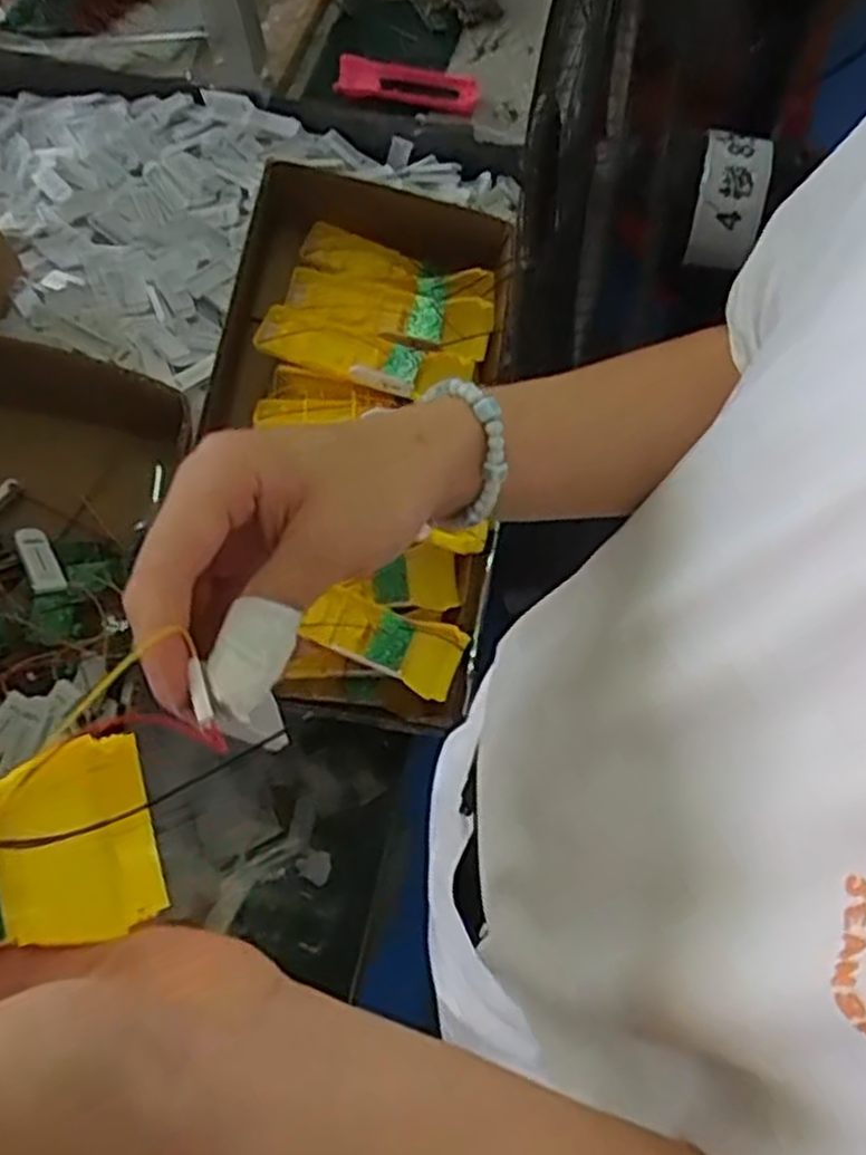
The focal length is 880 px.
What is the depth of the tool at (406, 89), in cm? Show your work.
Edges: (337, 73), (479, 100)
Actual span across the view ≈ 16.5 cm
Span in the image = √((479 - 337)² + (100 - 73)²) = 145 px
Depth = focal length · actual span / span in the image = 880 · 16.5 / 145 = 100.1 cm
